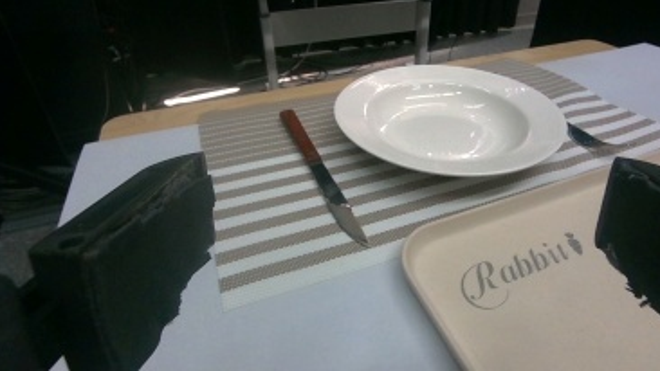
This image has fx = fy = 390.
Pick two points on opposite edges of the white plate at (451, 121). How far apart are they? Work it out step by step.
Physical size ~ 20.4 cm
Edges: (337, 104), (563, 137)
Size in pixels = sqrt((563 - 337)**2 + (137 - 104)**2) = 228 px
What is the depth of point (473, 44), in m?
2.56
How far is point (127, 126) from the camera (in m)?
0.45
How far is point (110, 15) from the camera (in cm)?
158.8
